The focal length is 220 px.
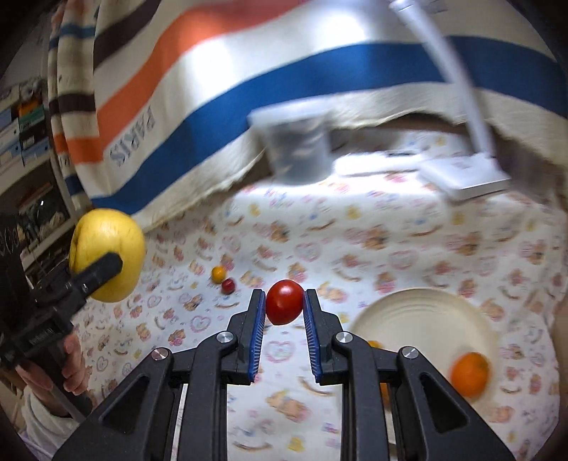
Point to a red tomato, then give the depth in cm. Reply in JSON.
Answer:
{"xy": [284, 307], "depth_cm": 12.3}

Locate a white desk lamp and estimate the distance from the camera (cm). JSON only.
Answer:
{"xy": [465, 177], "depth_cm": 17.3}

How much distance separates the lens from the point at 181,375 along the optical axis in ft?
0.208

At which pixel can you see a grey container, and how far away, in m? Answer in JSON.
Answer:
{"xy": [298, 145], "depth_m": 0.243}

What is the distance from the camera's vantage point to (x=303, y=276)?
0.327m

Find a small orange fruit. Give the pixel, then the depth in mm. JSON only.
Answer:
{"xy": [218, 273], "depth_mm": 356}

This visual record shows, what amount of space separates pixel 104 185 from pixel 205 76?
319 mm

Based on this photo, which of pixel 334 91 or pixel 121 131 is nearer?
pixel 334 91

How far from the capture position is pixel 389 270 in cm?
27.1

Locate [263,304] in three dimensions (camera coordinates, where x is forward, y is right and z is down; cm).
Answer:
(11.2, -1.1, 3.4)

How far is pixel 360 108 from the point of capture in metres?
0.223

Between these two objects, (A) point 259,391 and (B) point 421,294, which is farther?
(B) point 421,294

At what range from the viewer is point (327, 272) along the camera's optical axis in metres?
0.311

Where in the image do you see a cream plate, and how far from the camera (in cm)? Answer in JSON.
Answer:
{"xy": [422, 312], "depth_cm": 22.6}

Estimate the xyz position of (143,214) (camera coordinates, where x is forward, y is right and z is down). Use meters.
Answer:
(0.335, -0.256, -0.045)

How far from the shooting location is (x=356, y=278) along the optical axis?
29.5 cm

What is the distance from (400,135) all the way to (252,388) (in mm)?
392

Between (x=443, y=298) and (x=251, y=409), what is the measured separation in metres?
0.267

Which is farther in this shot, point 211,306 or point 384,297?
point 211,306

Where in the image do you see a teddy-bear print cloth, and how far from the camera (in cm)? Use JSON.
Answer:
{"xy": [391, 248], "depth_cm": 25.4}

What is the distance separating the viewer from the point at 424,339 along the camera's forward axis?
0.198m

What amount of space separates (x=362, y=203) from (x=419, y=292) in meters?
0.139

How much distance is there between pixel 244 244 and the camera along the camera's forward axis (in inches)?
13.79
